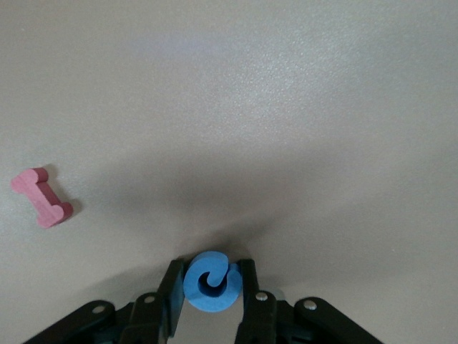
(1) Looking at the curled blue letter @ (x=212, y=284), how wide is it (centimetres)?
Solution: 3.0 cm
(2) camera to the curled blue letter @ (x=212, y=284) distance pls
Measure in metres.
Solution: 0.148 m
